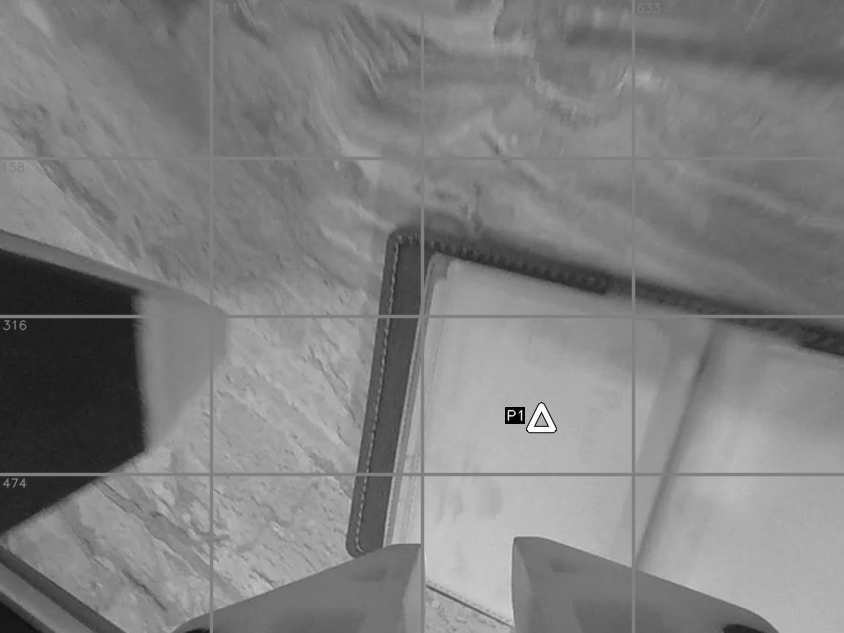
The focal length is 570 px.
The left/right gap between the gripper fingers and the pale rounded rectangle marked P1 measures 0.02 meters right.
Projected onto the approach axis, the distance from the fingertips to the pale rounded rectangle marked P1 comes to 0.05 meters.
